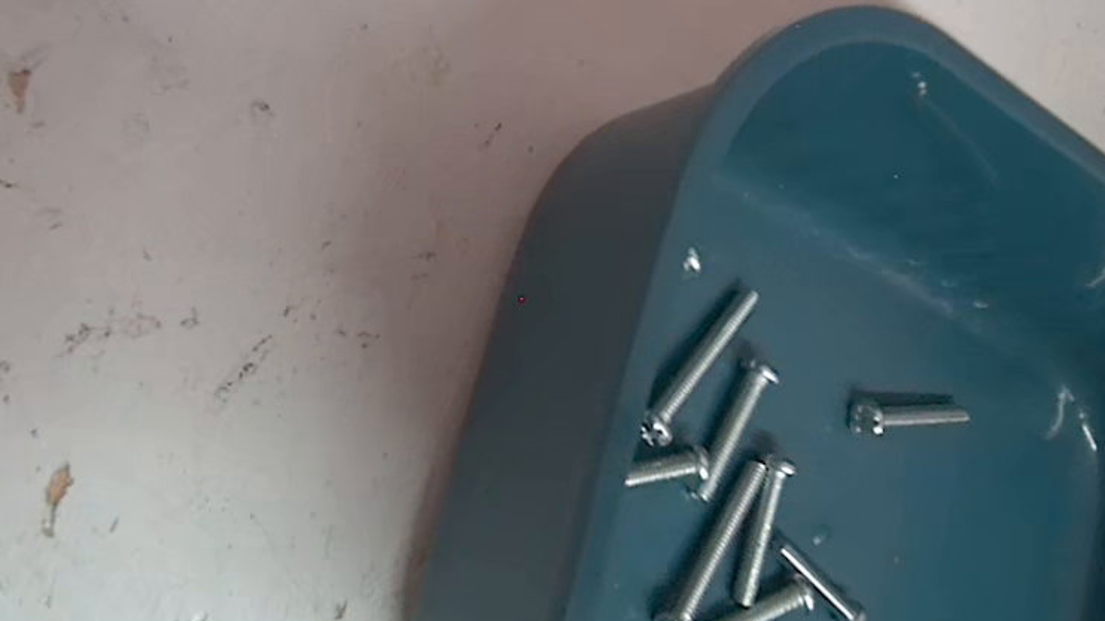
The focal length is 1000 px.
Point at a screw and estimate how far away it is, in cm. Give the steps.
Pixel: (730, 320)
Opposite edges: (647, 444), (743, 289)
Apparent size = sqrt((743 - 647)^2 + (444 - 289)^2) = 182 px
Physical size ≈ 4.2 cm
Depth = focal length * physical size / apparent size = 1000 * 4.2 / 182 = 23.1 cm
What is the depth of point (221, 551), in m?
0.178
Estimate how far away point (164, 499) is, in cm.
17.3
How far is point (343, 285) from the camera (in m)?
0.189
